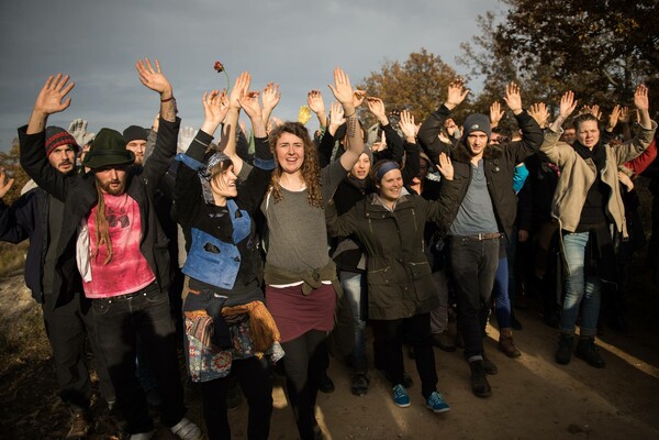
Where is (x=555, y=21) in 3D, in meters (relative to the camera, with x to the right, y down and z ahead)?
(4.74, -4.16, 8.99)

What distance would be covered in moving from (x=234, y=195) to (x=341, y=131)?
5.27ft

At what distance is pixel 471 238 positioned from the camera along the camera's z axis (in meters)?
4.15

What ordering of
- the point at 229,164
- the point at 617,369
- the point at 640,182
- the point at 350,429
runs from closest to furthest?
the point at 229,164
the point at 350,429
the point at 617,369
the point at 640,182

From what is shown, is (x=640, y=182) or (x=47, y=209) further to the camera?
(x=640, y=182)

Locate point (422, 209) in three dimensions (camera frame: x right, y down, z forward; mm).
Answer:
(832, -94, 3840)

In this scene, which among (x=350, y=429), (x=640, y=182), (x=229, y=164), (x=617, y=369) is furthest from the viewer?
(x=640, y=182)

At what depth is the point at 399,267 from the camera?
3.69m

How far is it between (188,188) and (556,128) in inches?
140

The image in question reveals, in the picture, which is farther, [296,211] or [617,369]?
[617,369]

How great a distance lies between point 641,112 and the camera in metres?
4.42

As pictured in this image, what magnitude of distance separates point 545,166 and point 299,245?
12.3 feet

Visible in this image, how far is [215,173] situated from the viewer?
2.97m

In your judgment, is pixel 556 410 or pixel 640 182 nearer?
pixel 556 410

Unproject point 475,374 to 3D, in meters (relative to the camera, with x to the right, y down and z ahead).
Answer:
(1.37, 1.45, 4.02)

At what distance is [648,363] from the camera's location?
14.5ft

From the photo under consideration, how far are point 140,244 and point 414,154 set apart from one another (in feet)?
8.71

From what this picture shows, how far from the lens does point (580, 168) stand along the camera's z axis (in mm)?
4395

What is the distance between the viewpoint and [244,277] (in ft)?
9.96

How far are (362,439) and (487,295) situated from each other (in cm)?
185

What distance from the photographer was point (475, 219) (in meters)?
4.16

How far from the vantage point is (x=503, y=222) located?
4195 mm

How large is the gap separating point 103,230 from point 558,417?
12.8 ft
